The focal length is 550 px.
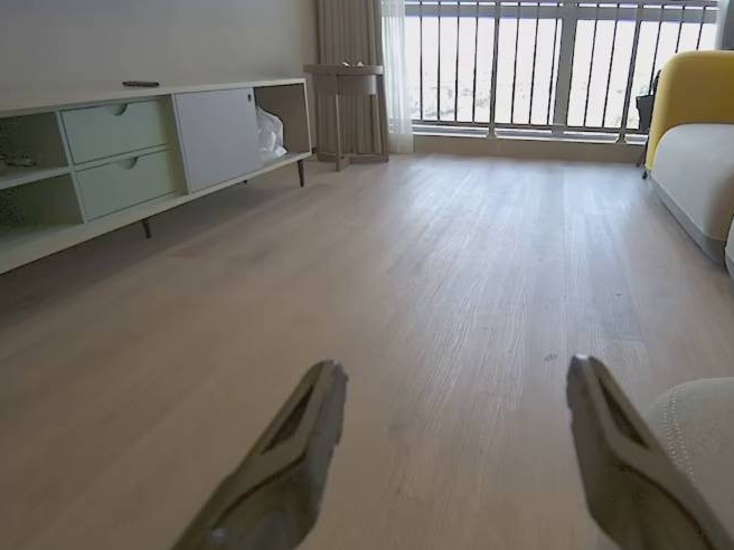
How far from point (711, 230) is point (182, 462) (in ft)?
5.038

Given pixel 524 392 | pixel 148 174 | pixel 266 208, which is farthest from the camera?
pixel 266 208

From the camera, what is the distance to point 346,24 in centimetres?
335.6

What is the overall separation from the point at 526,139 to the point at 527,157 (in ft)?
0.389

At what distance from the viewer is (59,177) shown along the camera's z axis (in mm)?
1546

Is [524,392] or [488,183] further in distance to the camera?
[488,183]

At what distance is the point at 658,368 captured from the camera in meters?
1.114

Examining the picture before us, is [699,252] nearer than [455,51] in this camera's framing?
Yes

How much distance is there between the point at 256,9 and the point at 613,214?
1.985m

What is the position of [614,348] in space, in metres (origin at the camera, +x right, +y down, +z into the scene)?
(0.560, 0.167, 1.196)

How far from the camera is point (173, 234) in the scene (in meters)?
2.140

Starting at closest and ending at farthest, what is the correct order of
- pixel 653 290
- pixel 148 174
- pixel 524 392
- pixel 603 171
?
1. pixel 524 392
2. pixel 653 290
3. pixel 148 174
4. pixel 603 171

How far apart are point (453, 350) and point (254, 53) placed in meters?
2.181

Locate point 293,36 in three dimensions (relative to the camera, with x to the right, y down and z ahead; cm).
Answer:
(-39.3, -132.2, 320.6)

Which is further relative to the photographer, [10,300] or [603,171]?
[603,171]

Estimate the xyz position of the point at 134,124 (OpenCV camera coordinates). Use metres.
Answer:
(-0.654, -0.429, 1.714)

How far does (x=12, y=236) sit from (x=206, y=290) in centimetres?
47.0

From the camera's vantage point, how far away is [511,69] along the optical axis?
3455 mm

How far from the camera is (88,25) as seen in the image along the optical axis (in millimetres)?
1964

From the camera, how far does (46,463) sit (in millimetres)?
987

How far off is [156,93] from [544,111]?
8.284ft

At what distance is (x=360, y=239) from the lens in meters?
2.007

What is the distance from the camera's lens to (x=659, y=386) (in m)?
1.049
